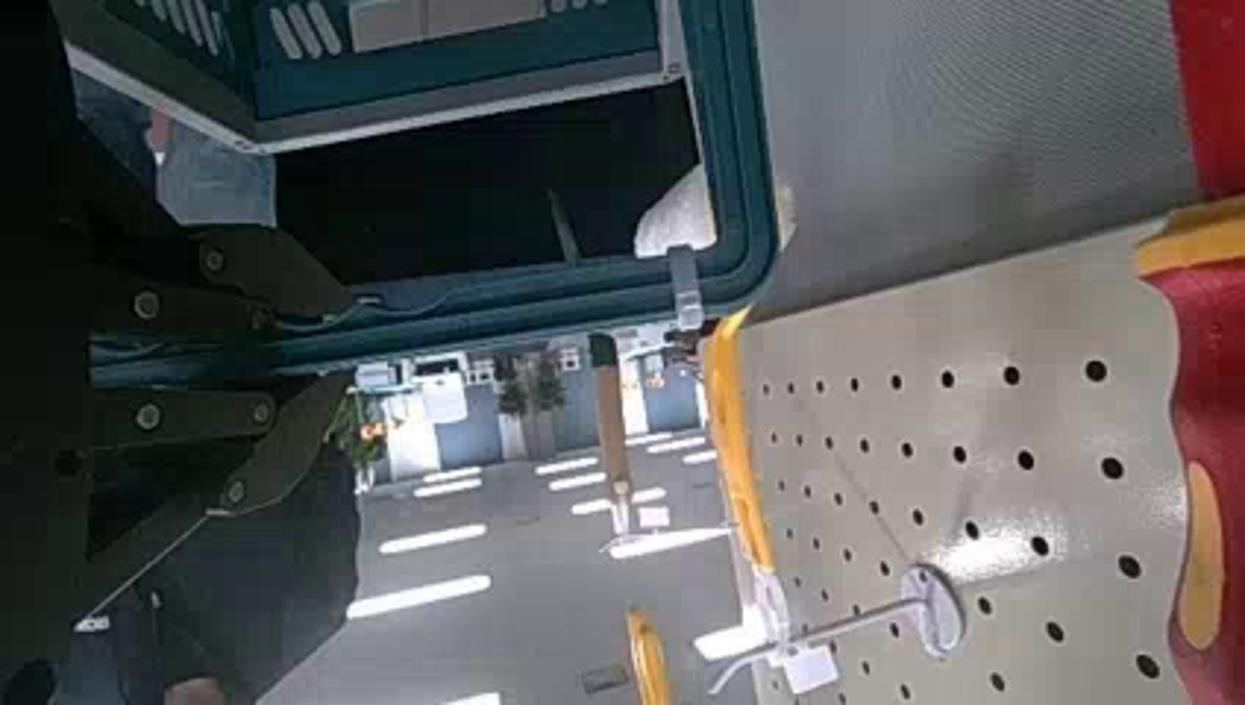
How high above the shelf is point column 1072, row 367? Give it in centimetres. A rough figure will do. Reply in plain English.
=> Its height is 3 centimeters.
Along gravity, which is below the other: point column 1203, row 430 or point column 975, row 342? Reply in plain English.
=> It's point column 975, row 342.
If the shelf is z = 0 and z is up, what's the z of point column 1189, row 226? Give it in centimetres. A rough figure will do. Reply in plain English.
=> Its height is 11 centimeters.
